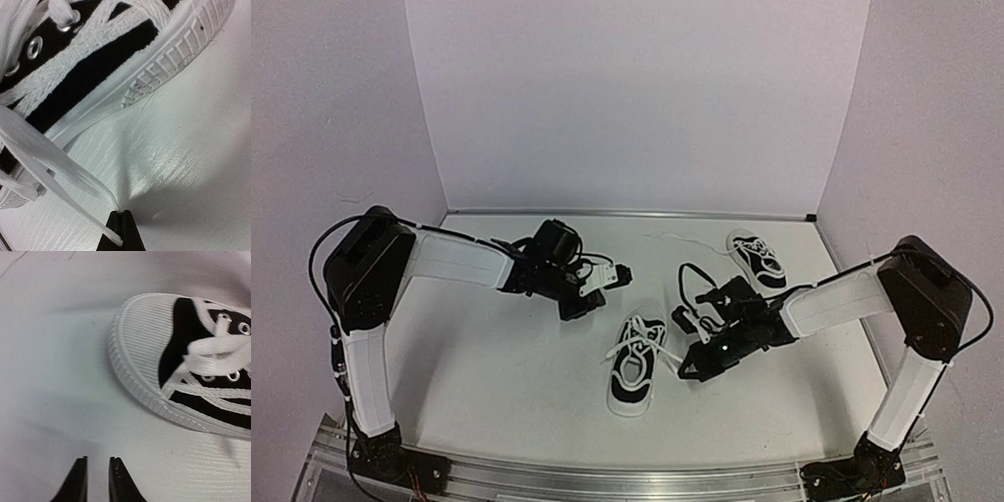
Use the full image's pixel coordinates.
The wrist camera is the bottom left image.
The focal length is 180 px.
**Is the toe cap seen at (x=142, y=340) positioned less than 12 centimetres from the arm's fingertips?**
yep

